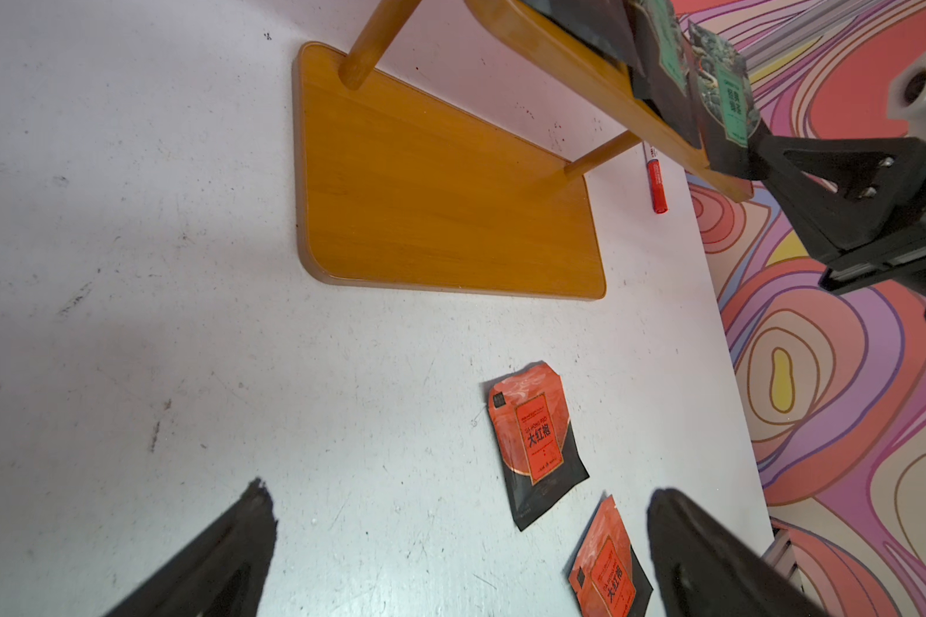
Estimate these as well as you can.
Could you work out how far sideways the hand must move to line up with the orange tea bag near <530, 418>, in inches? Positive means right.
=> 1.9
How far does the camera sit from the orange tea bag near <530, 418>, in inches?
=> 10.8
